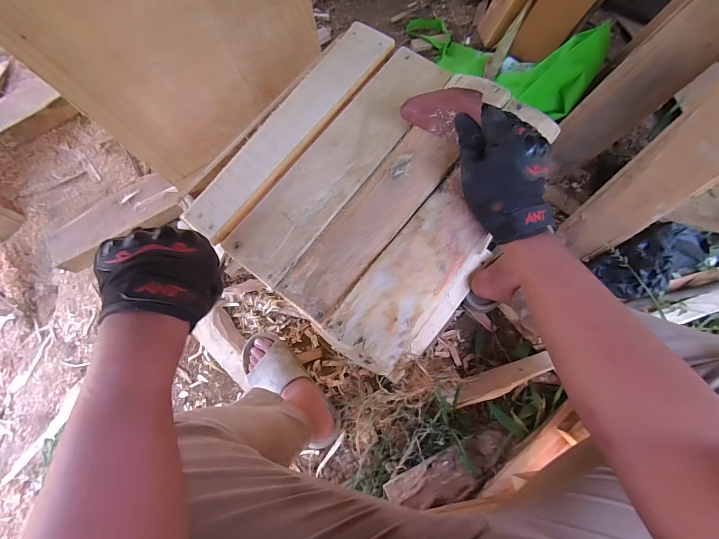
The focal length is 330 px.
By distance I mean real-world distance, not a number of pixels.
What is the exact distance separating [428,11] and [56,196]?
4.165ft

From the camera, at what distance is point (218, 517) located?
0.30 metres

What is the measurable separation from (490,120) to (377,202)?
0.15 meters

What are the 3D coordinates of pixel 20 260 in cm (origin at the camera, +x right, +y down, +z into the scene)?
(-103.0, -2.7, 101.4)

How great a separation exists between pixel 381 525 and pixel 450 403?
0.36 metres

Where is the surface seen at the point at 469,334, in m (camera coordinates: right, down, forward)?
(0.259, 0.153, 0.788)

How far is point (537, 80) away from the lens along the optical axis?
80.7 cm

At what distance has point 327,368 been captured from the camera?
31.67 inches

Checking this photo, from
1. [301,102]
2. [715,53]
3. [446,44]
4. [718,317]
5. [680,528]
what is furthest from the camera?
[446,44]

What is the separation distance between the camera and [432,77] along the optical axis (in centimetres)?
46.5

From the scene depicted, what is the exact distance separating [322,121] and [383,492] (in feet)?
2.29

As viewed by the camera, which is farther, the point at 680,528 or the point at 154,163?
the point at 154,163

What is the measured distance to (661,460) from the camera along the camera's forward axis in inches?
9.93

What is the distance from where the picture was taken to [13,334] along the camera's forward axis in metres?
1.04

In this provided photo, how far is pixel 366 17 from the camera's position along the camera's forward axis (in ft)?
3.60

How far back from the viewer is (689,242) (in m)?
0.72

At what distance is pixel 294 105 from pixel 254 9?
0.26 meters

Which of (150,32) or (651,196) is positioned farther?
(651,196)

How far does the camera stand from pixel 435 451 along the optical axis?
2.311ft

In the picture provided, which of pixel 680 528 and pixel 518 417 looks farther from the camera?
pixel 518 417

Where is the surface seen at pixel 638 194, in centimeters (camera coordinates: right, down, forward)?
(58.8, -15.7, 70.3)

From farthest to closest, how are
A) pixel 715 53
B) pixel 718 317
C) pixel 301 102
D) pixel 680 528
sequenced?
1. pixel 718 317
2. pixel 715 53
3. pixel 301 102
4. pixel 680 528

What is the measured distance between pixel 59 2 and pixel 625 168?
101.0 cm
